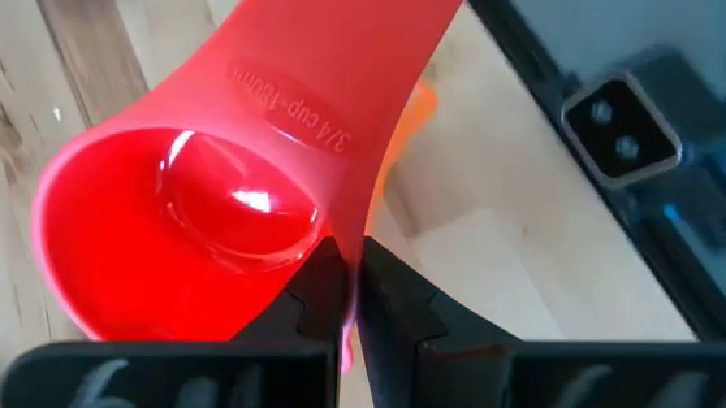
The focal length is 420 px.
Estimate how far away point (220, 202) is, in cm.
12.5
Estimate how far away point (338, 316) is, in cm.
6.6
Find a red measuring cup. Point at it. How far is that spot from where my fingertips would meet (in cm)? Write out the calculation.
Where the fingertips would meet: pixel (351, 258), depth ≈ 11.0 cm
Red measuring cup: pixel (193, 198), depth ≈ 12.4 cm
Forward = object depth - fingertip depth = 12.4 - 11.0 = 1.4 cm
Right of the fingertips ≈ -4.5 cm
Down from the fingertips ≈ -1.5 cm
Total distance = √(forward² + right² + down²) = √(1.4² + (-4.5)² + (-1.5)²) = 4.9 cm
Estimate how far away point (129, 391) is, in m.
0.036
